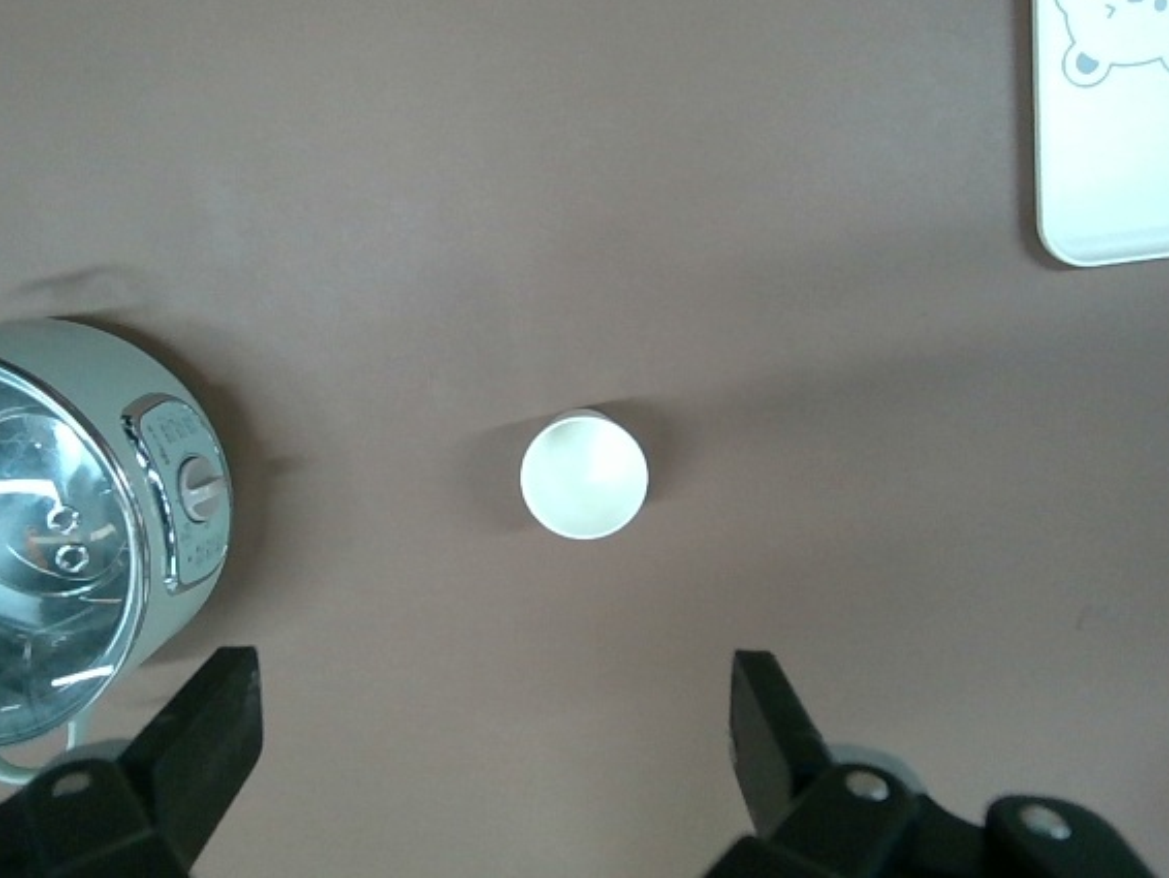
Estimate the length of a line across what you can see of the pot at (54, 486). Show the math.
True size ≈ 24.4 cm
Edges: (54, 321), (54, 728)
Size in the image = 728 − 321 = 407 px
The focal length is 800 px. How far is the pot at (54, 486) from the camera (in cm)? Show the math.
Depth = focal length × true size / size in the image = 800 × 24.4 / 407 = 48.0 cm
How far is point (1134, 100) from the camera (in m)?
0.52
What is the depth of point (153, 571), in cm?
45.9
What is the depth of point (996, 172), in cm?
53.3
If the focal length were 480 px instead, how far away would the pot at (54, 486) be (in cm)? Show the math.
Depth = focal length × true size / size in the image = 480 × 24.4 / 407 = 28.8 cm
